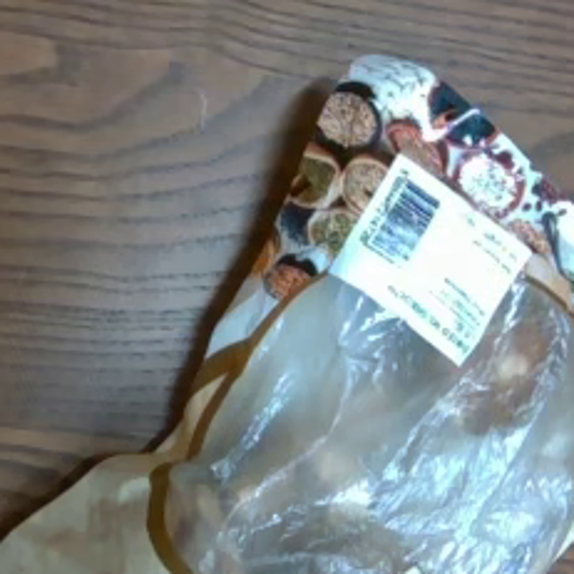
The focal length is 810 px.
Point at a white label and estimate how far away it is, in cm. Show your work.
Location: (431, 259)
Edges: (366, 212), (495, 306)
Size in pixels = √((495 - 366)² + (306 - 212)²) = 160 px
True size ≈ 4.3 cm
Depth = focal length · true size / size in pixels = 810 · 4.3 / 160 = 21.8 cm
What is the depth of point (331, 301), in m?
0.22
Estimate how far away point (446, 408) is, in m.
0.22
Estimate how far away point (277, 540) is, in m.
0.22
